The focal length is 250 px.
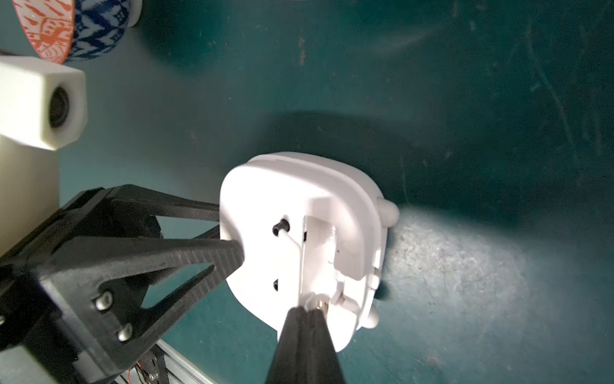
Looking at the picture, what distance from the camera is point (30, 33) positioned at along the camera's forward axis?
0.16 metres

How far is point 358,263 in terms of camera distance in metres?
0.11

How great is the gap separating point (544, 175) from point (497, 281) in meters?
0.05

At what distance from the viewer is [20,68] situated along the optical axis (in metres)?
0.10

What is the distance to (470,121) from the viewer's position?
11.3cm

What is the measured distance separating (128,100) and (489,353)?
340mm

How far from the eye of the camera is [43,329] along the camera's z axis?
0.350 ft

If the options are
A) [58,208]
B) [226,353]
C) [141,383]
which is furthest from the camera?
[141,383]

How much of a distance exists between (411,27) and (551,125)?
0.223 feet

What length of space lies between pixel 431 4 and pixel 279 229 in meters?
0.12

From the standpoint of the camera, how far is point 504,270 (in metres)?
0.12

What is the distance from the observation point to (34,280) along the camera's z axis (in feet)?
0.34

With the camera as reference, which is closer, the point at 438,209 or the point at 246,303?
the point at 438,209

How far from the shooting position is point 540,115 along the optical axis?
0.10 metres

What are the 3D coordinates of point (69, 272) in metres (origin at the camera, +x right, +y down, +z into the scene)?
(-0.102, 0.032, 0.104)

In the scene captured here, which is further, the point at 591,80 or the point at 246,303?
the point at 246,303

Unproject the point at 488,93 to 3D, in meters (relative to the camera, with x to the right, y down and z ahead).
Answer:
(0.077, -0.039, 0.107)

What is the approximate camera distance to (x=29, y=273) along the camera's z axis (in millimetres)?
103

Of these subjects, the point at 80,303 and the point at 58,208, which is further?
the point at 58,208

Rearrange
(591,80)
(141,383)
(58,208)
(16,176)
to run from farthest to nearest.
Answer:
(141,383), (58,208), (16,176), (591,80)

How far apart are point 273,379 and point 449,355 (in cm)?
12.3

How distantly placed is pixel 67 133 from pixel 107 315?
0.09 metres

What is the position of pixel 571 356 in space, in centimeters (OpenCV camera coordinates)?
(11.5, 6.7, 11.6)
